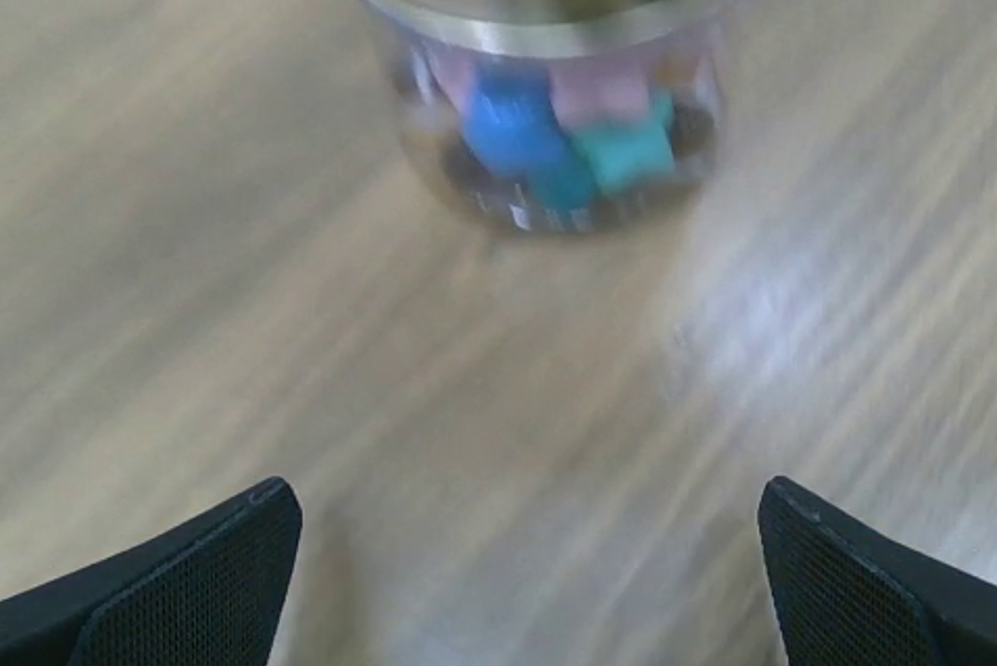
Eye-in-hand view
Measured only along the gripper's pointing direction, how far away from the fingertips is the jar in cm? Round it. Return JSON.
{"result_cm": 6}
